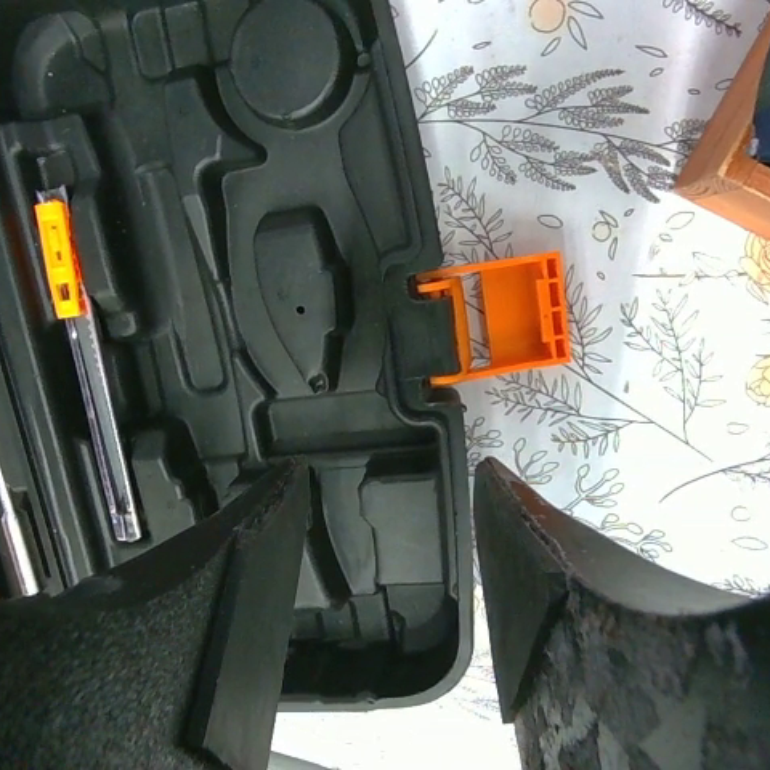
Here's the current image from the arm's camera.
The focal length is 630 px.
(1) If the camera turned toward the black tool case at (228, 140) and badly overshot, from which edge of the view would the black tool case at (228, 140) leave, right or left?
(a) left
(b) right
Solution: (b) right
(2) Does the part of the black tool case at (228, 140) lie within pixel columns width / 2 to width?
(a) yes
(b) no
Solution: (b) no
